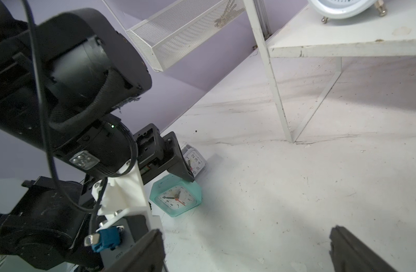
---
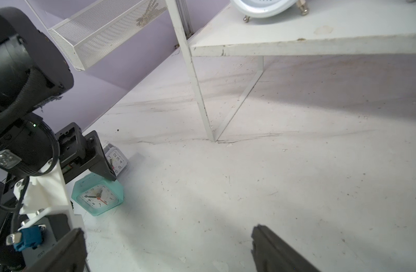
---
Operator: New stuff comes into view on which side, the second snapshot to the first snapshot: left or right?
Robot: Left
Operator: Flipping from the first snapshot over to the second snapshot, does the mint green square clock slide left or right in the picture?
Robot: Left
